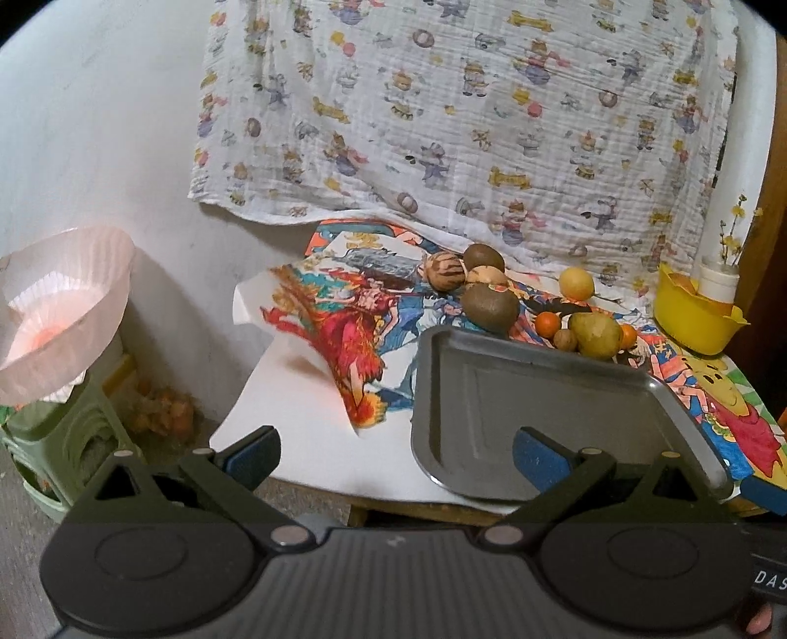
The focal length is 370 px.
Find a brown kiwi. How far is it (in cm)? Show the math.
Position in the image: (490, 307)
Edge pixels: (464, 293), (516, 319)
Size in the image = sqrt((516 - 464)^2 + (319 - 293)^2) = 58 px
Actual size: about 6.5 cm
Depth = focal length * actual size / size in the image = 370 * 6.5 / 58 = 41.5 cm
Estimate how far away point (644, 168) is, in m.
0.476
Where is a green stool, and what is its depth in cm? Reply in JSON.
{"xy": [91, 426], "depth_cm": 54.3}
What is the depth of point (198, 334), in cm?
79.1
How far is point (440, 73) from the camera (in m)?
0.454
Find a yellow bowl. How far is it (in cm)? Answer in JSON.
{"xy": [689, 318], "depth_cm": 46.2}
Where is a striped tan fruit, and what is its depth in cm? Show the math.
Position in the image: (443, 269)
Edge pixels: (438, 252), (450, 290)
Size in the image = sqrt((450 - 438)^2 + (290 - 252)^2) = 40 px
Actual size: about 5.0 cm
Depth = focal length * actual size / size in the image = 370 * 5.0 / 40 = 46.2 cm
